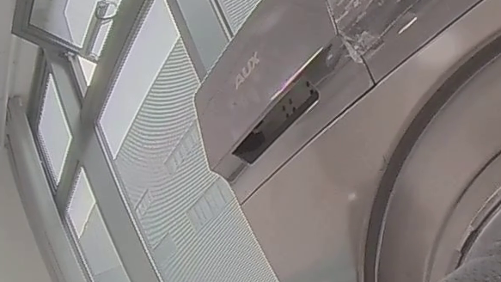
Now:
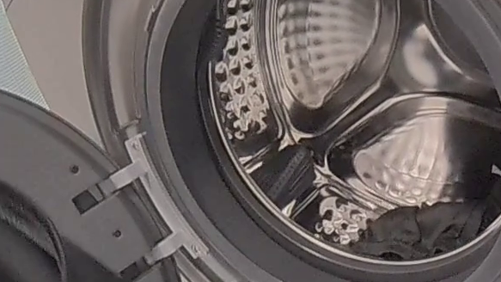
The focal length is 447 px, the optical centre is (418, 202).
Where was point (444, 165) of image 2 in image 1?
out of view
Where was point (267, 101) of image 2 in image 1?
out of view
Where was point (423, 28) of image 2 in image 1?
out of view
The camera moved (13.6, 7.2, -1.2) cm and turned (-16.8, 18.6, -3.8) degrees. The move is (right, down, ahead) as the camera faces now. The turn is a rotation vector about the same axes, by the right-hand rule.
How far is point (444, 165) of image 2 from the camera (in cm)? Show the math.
In image 1: out of view, so can't triangulate
Depth ≈ 61.7 cm
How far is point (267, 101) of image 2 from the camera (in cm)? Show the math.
In image 1: out of view, so can't triangulate
Depth ≈ 62.9 cm
